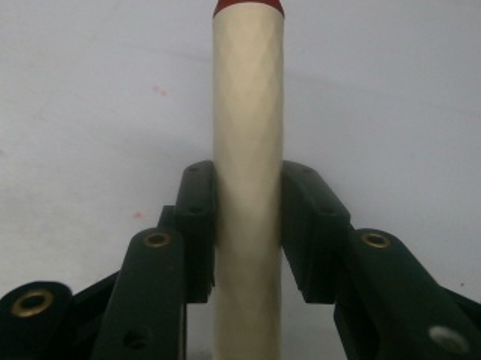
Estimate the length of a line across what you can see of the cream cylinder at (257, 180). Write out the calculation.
Real size ≈ 1.8 cm
Edges: (218, 180), (280, 180)
Size in pixels = 280 − 218 = 62 px
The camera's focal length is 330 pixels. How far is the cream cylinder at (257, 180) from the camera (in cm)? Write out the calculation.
Depth = focal length × real size / size in pixels = 330 × 1.8 / 62 = 9.6 cm
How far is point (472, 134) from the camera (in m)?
0.18
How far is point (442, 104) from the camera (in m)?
0.19
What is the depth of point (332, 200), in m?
0.08
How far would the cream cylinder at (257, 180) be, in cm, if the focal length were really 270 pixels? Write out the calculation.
Depth = focal length × real size / size in pixels = 270 × 1.8 / 62 = 7.8 cm
